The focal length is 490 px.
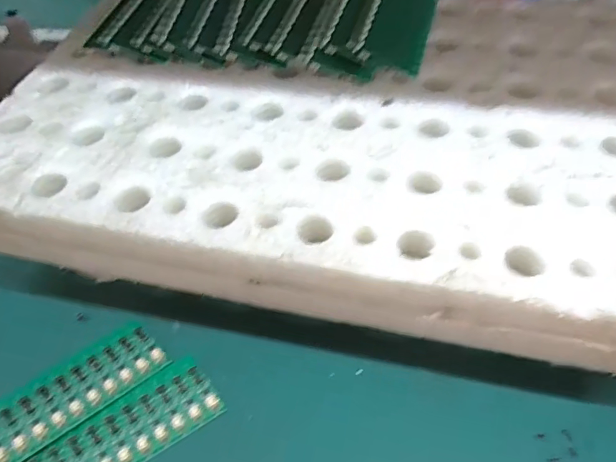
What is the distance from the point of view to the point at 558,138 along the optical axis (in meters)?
0.39

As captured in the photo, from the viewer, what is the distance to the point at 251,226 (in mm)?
350

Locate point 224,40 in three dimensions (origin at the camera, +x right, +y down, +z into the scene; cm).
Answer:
(-7.8, -17.7, 47.4)

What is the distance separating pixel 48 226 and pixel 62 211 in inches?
1.12

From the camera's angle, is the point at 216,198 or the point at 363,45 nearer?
the point at 216,198

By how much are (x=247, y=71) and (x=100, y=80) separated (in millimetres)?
139

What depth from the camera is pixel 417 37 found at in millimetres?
484

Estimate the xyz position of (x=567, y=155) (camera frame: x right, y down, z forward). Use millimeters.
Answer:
(198, -57, 378)

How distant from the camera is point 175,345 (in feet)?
1.38

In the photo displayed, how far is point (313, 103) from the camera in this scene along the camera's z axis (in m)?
0.44

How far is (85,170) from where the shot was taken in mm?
395

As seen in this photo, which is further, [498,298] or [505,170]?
[505,170]

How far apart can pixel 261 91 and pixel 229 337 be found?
0.735 feet

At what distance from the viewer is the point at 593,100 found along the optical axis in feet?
1.35

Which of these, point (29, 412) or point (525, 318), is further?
point (29, 412)

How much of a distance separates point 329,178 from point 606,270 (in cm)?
19.9

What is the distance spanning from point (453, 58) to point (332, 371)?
306 mm

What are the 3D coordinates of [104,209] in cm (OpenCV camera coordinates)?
(-14.8, -1.5, 36.3)

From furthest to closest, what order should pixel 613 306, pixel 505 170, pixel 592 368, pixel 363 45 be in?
pixel 363 45 → pixel 505 170 → pixel 592 368 → pixel 613 306

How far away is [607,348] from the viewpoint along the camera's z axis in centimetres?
31.5

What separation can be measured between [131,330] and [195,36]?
0.931 feet

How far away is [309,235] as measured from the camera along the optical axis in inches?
13.49

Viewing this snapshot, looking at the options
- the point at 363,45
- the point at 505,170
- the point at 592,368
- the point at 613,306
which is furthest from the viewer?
the point at 363,45
